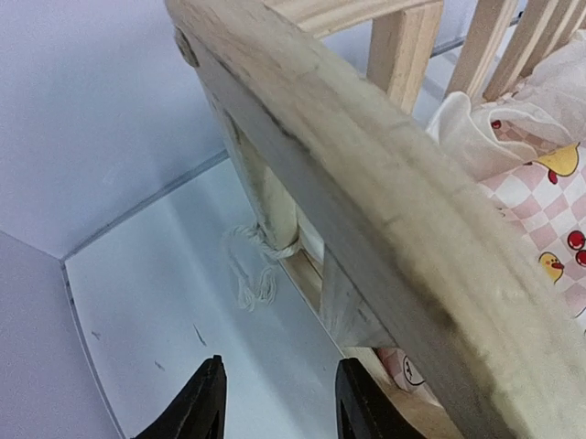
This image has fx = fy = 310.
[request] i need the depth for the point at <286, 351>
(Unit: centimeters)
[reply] Depth: 30.5 centimeters.
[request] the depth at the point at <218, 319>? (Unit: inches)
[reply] About 12.9 inches from the camera.
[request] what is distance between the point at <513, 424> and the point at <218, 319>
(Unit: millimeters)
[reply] 323 millimeters
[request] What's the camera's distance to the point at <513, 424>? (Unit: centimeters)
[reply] Its depth is about 3.4 centimeters.
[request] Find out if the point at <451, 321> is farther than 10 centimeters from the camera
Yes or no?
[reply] no
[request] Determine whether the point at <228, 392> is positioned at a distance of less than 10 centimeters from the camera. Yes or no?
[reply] no
